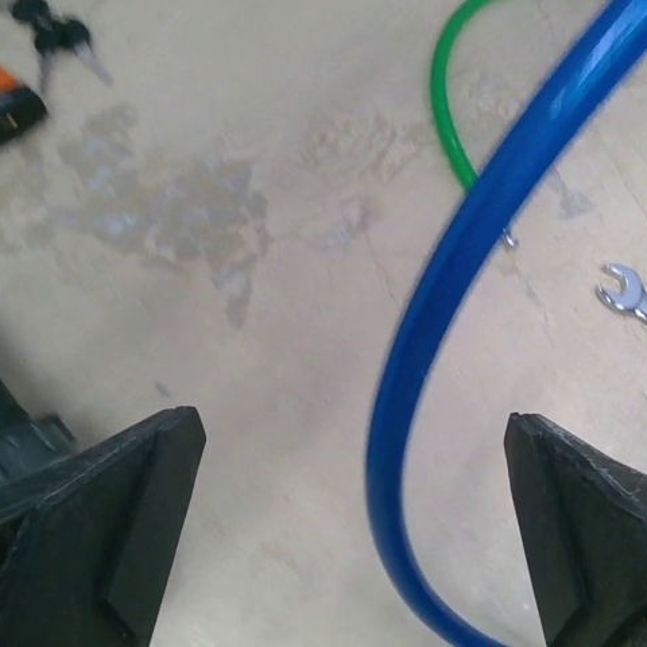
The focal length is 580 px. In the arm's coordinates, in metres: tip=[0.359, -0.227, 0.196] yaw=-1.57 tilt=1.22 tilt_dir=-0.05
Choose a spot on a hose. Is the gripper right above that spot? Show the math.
Hose: at (410, 353)
Going straight down, the gripper lands at: (314, 495)
Offset right in the image: about 0.013 m
Offset up in the image: about 0.014 m
Image right, in the arm's axes = (cos(yaw), sin(yaw)) = (cos(-1.57), sin(-1.57)) = (0.001, -1.000)
Image up, in the arm's axes = (-sin(yaw), cos(yaw)) = (1.000, 0.001)
Move = offset right * image right + offset up * image up = 0.013 * (0.001, -1.000) + 0.014 * (1.000, 0.001) = (0.014, -0.013) m
New position = tip + move = (0.359, -0.227) + (0.014, -0.013) = (0.373, -0.240) m
Length of the move = sqrt(0.014^2 + (-0.013)^2) = 0.019 m
Lined up (within 0.02 m)? 0.019 < 0.02, so yes
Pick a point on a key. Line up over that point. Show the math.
Key: at (77, 34)
Going straight down, the gripper lands at: (314, 495)
Offset right in the image: about -0.173 m
Offset up in the image: about 0.290 m
Image right, in the arm's axes = (cos(yaw), sin(yaw)) = (cos(-1.57), sin(-1.57)) = (0.001, -1.000)
Image up, in the arm's axes = (-sin(yaw), cos(yaw)) = (1.000, 0.001)
Move = offset right * image right + offset up * image up = -0.173 * (0.001, -1.000) + 0.290 * (1.000, 0.001) = (0.290, 0.173) m
New position = tip + move = (0.359, -0.227) + (0.290, 0.173) = (0.649, -0.054) m
Length of the move = sqrt(0.290^2 + 0.173^2) = 0.338 m
Lined up before moving (within 0.02 m)? 0.338 >= 0.02, so no
